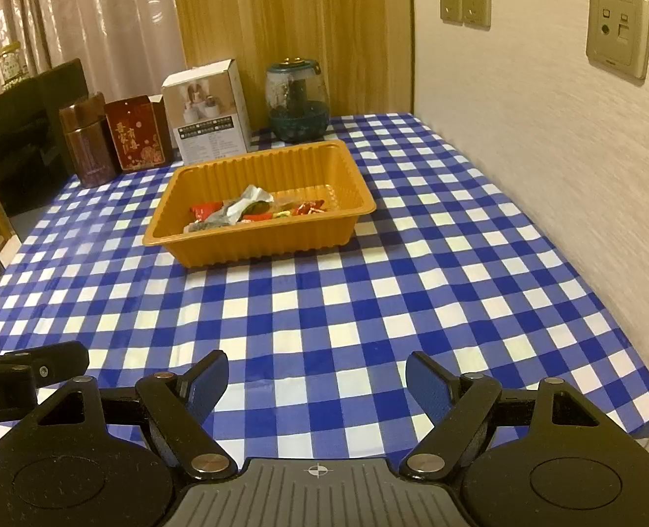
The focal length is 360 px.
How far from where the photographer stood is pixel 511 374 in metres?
0.293

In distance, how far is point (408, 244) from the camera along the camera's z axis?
448 mm

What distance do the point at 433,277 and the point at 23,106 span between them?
1.080 m

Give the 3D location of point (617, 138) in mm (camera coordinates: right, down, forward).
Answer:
(306, -132, 276)

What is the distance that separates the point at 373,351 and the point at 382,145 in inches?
18.88

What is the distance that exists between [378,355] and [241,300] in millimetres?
163

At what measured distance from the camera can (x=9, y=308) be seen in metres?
0.401

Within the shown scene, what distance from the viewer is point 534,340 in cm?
31.6

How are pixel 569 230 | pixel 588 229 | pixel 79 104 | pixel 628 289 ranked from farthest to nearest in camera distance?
pixel 79 104 → pixel 569 230 → pixel 588 229 → pixel 628 289

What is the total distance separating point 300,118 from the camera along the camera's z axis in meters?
0.680

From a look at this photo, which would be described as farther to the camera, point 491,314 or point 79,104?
point 79,104

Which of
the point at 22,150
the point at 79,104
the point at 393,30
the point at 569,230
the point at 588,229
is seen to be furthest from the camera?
the point at 22,150

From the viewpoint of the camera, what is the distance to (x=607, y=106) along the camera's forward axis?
27.7cm

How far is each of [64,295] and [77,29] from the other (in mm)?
1503

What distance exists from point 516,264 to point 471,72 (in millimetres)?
354

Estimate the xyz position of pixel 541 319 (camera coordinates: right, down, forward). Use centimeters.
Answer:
(22.8, 5.8, 33.5)

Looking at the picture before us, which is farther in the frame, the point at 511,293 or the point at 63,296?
the point at 63,296

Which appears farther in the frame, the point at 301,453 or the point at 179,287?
the point at 179,287

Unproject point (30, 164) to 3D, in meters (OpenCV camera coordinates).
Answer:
(-0.856, -0.294, 0.789)

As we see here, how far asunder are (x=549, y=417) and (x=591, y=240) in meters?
0.399

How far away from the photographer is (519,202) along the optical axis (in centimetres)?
49.5

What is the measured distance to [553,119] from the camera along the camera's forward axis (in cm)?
37.3

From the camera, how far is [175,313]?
39.4 centimetres
